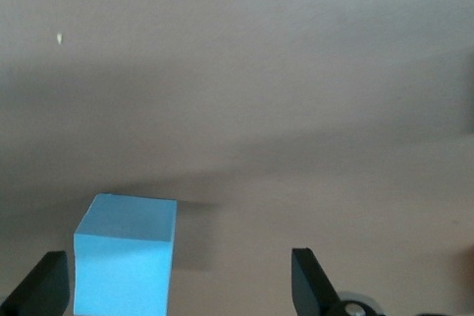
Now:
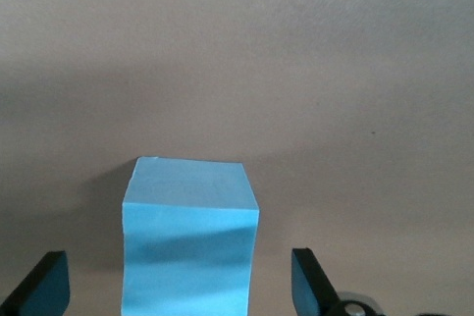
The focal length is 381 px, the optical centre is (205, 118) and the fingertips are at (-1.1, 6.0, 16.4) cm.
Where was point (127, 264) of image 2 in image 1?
[77, 278]
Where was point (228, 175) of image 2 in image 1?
[160, 210]
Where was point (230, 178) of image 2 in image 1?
[160, 213]
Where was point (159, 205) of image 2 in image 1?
[99, 235]
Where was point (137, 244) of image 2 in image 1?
[85, 264]
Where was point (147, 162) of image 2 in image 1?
[102, 198]
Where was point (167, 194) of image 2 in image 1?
[107, 227]
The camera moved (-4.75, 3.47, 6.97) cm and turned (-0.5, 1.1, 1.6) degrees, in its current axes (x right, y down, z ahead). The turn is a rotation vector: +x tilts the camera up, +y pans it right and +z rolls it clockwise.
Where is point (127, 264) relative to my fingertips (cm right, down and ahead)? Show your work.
In image 1: (77, 278)
Lens distortion: small
With the camera's turn undone = (77, 278) rotated by (0.5, -1.1, -1.6) degrees = (74, 279)
Parallax in x = 74 - 127 = -53 px
Pixels from centre = 74 - 205 = -131 px
Depth = (focal length * move right - pixels from centre * move ahead) / parallax = (381 * (-4.75) - (-131) * 6.97) / (-53) = (-1809.75 - (-913.07)) / (-53) = -896.68 / (-53) = 16.9 cm
Right of the camera = (x - centre x) * depth / focal length = (127 - 205) * 16.9 / 381 = -3.5 cm
Down from the camera = (y - centre y) * depth / focal length = (264 - 118) * 16.9 / 381 = 6.5 cm
From the fingertips = (right, down, depth) - fingertips = (-3.5, 6.5, 16.9) - (-1.1, 6.0, 16.4) = (-2.4, 0.5, 0.5) cm
Between the fingers? maybe
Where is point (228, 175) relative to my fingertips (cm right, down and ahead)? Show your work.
In image 1: (160, 210)
Lens distortion: small
With the camera's turn undone = (160, 210) rotated by (0.5, -1.1, -1.6) degrees = (155, 208)
Parallax in x = 155 - 228 = -73 px
Pixels from centre = 155 - 205 = -50 px
Depth = (focal length * move right - pixels from centre * move ahead) / parallax = (381 * (-4.75) - (-50) * 6.97) / (-73) = (-1809.75 - (-348.5)) / (-73) = -1461.25 / (-73) = 20.0 cm
Right of the camera = (x - centre x) * depth / focal length = (228 - 205) * 20.0 / 381 = 1.2 cm
Down from the camera = (y - centre y) * depth / focal length = (175 - 118) * 20.0 / 381 = 3.0 cm
From the fingertips = (right, down, depth) - fingertips = (1.2, 3.0, 20.0) - (-1.1, 6.0, 16.4) = (2.3, -3.0, 3.6) cm
Between the fingers? no
